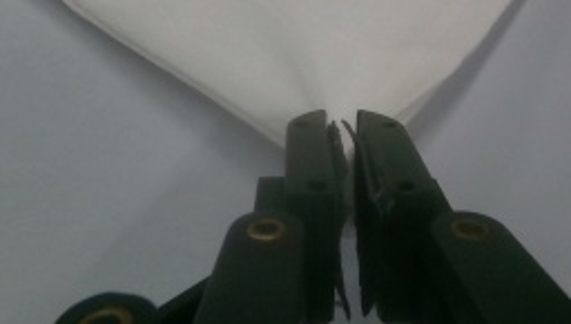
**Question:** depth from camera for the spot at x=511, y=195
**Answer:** 0.132 m

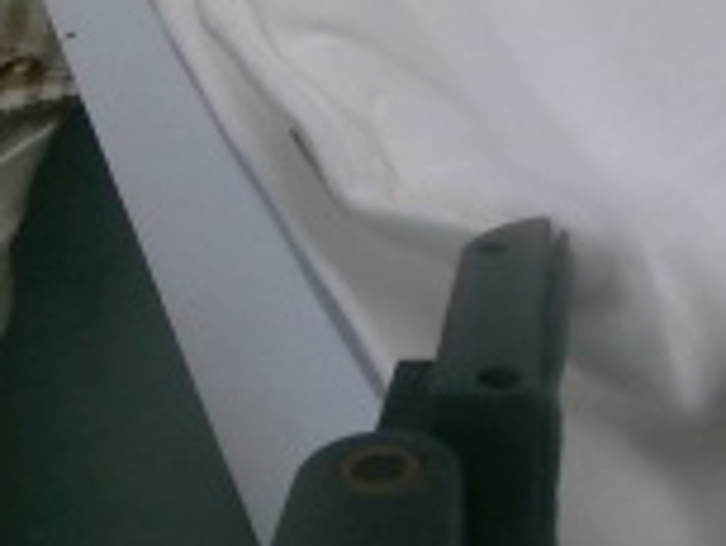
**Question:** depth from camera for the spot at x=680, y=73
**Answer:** 0.125 m

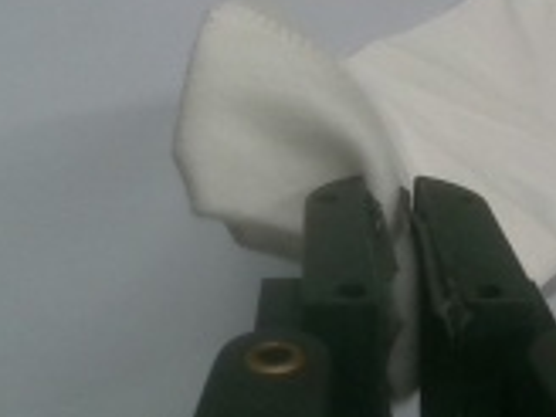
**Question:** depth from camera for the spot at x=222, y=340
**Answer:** 0.193 m

